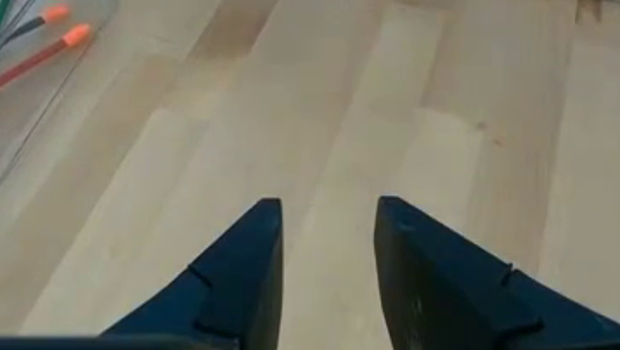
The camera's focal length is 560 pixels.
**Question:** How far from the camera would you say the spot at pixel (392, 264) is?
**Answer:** 94 millimeters.

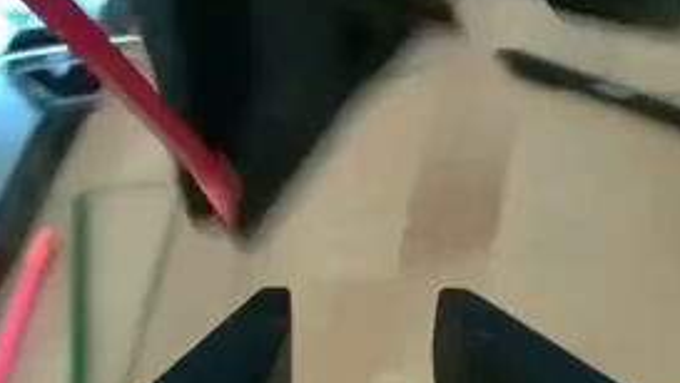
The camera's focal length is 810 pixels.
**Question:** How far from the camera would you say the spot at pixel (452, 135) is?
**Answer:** 453 millimeters.

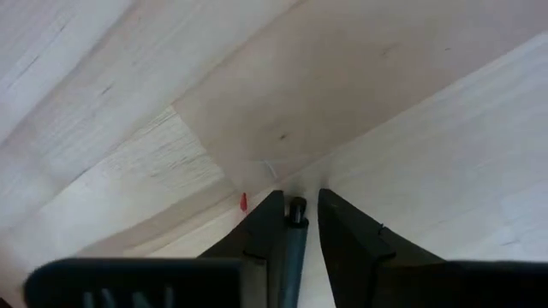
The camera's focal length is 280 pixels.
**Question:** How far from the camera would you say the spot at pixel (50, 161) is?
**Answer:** 114 millimeters.

